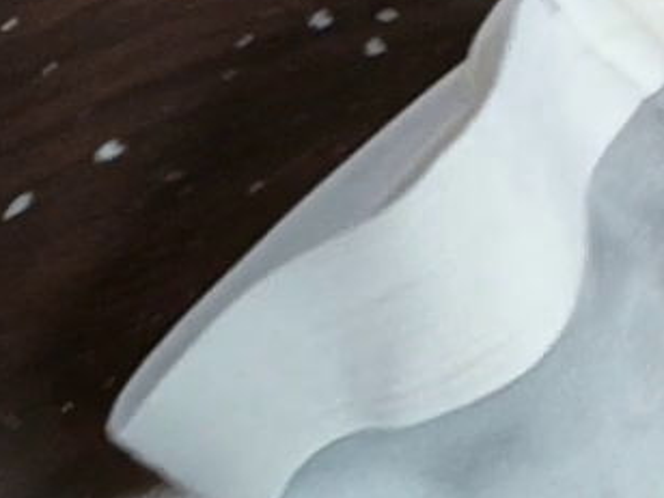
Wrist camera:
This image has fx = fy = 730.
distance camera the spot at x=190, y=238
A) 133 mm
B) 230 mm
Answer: A)
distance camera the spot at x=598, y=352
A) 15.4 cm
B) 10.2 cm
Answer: A)
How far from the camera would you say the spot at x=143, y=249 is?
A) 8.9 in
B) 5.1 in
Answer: B)
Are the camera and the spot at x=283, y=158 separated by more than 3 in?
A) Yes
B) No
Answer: A)
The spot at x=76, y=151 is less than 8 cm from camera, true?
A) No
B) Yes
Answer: A)
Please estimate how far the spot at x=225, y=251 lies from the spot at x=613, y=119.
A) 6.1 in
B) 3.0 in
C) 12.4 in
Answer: B)
